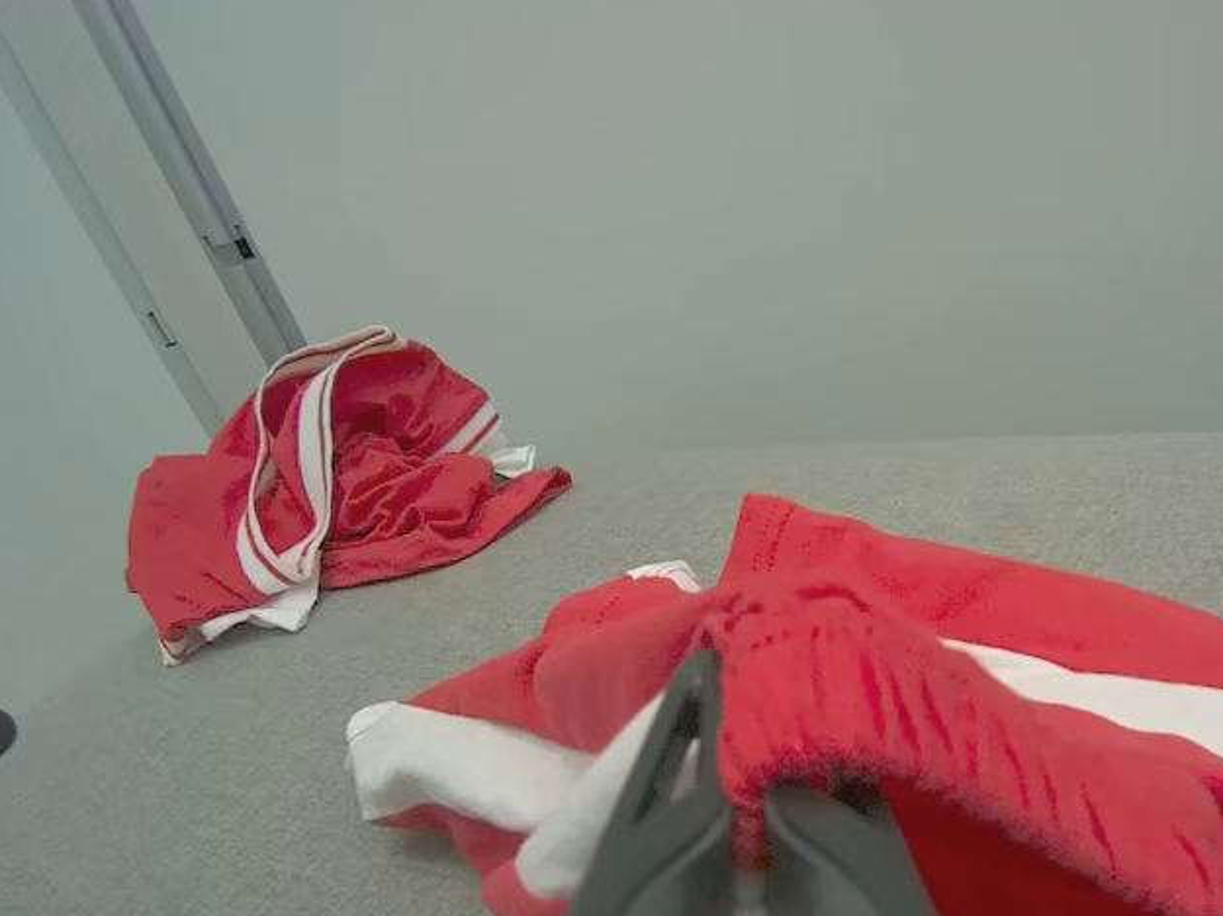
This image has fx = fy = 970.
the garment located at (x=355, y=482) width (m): 0.193
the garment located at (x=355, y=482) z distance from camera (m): 0.460
